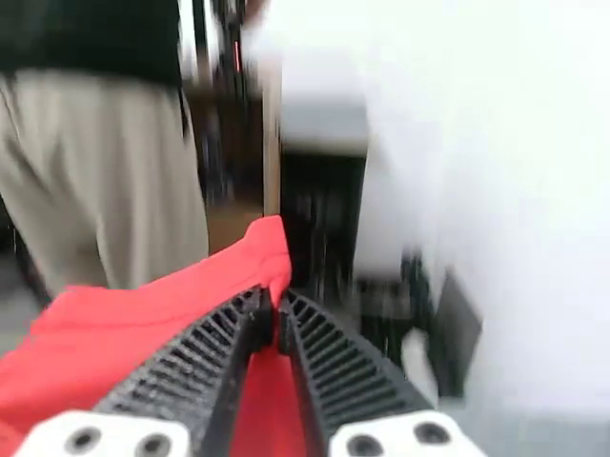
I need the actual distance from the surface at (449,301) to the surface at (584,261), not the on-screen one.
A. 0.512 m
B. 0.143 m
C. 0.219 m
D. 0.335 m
A. 0.512 m
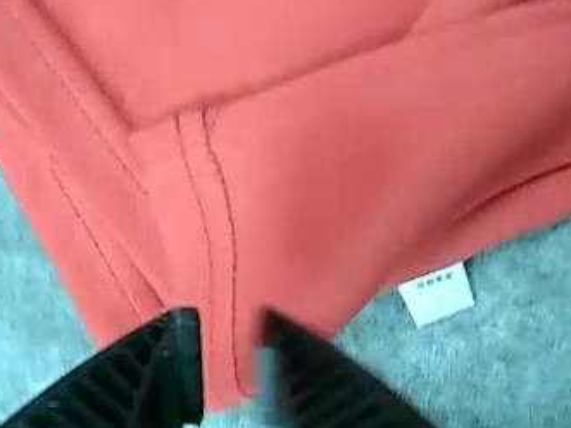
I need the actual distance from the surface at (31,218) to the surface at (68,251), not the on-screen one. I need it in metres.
0.011 m
